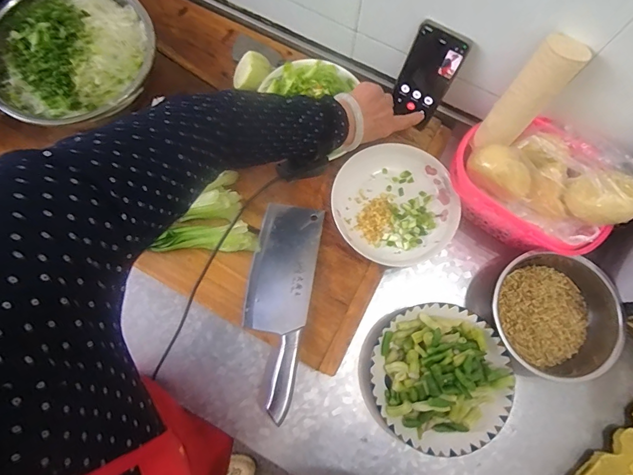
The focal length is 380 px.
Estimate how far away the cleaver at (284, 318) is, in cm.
55.2
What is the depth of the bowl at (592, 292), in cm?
56.5
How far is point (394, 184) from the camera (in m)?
0.576
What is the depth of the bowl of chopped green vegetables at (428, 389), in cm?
54.3
